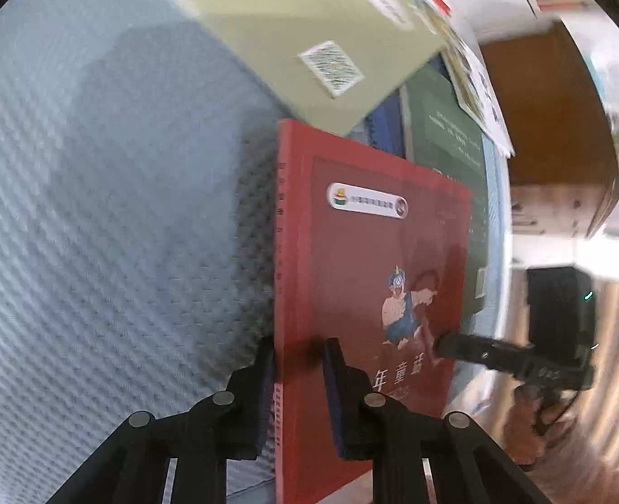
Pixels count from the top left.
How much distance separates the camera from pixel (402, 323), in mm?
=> 156 mm
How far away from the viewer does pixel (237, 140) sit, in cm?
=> 10.2 cm
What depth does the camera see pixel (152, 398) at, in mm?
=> 83 mm
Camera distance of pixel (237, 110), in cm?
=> 10.1 cm
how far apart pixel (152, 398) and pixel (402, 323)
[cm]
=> 13.8 cm
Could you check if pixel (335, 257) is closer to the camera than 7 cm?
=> no
